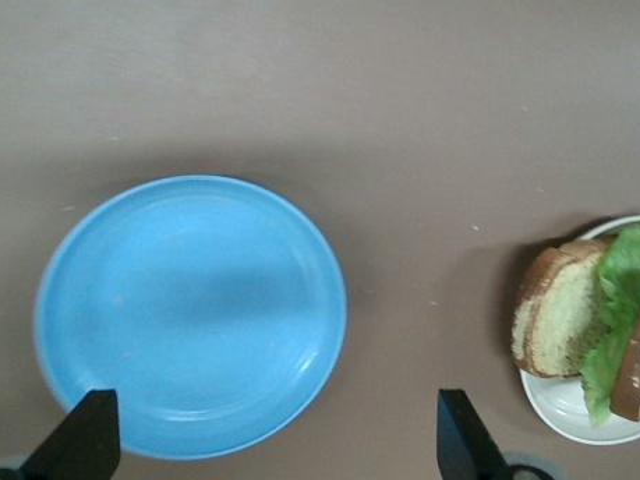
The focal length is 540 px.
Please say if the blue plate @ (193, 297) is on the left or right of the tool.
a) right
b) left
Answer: b
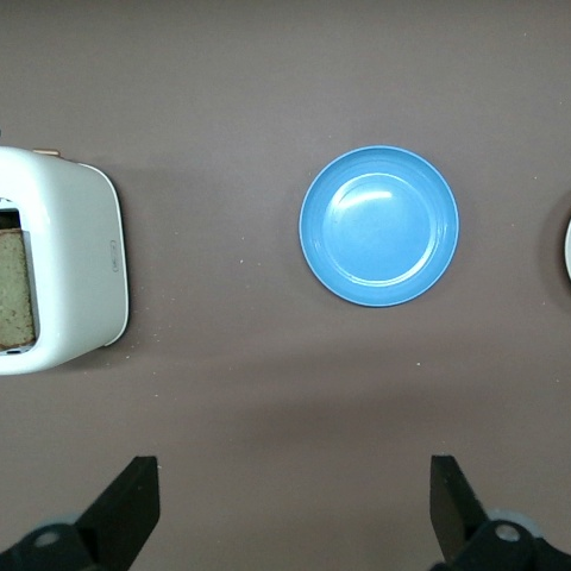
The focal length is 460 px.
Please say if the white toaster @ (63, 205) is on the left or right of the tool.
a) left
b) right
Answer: a
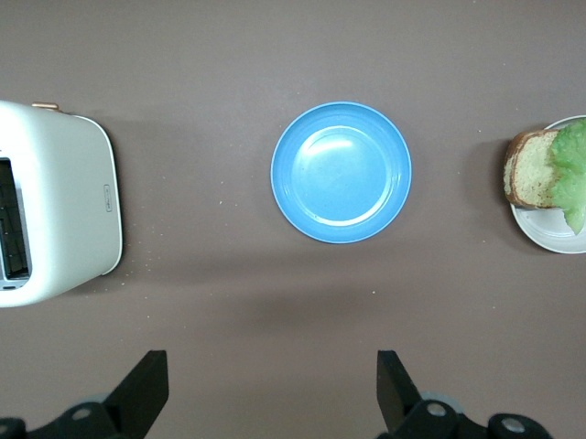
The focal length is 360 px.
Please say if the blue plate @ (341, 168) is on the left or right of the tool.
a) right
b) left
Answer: a
